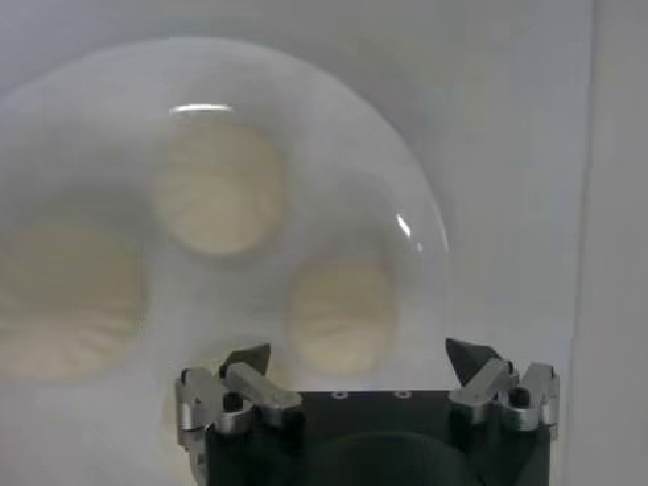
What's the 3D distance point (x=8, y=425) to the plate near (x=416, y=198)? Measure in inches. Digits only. 10.7
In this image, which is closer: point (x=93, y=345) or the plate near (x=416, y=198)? point (x=93, y=345)
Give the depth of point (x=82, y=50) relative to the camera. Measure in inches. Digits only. 10.0
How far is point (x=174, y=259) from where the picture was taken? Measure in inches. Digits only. 10.5
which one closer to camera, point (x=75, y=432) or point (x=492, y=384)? point (x=492, y=384)
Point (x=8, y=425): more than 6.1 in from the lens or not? yep
